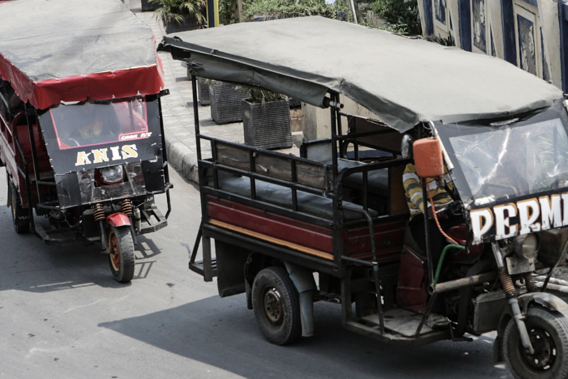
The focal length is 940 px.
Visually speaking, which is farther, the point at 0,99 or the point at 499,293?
the point at 0,99

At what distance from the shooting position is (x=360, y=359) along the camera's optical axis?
6.89 metres

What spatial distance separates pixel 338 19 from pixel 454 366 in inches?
374

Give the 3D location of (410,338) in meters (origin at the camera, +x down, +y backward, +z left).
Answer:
(0.97, -6.12, -0.83)

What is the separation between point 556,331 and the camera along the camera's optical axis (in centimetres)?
572

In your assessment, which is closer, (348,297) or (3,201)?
(348,297)

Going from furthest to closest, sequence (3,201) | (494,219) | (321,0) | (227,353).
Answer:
(321,0) > (3,201) > (227,353) > (494,219)

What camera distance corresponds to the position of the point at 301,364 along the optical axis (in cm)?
686

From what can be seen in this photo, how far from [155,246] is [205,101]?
5.30m

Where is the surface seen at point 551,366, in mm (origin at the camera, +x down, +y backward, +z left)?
(1099, -5818, -1665)

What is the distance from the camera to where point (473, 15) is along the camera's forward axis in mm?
12523

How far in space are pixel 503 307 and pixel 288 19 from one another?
3.45m

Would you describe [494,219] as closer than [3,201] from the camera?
Yes

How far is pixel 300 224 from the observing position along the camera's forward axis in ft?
22.2

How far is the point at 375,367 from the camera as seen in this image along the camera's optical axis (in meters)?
6.72

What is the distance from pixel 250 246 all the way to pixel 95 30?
408 centimetres

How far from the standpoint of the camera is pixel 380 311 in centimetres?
619

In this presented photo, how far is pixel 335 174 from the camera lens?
6.35m

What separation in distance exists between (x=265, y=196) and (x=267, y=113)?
5.11 m

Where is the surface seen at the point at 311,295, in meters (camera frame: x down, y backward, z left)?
(0.79, -7.08, -0.21)

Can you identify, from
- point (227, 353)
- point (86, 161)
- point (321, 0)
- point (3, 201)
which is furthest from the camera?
point (321, 0)

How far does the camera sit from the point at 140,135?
923 centimetres

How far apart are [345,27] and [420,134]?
2.40 metres
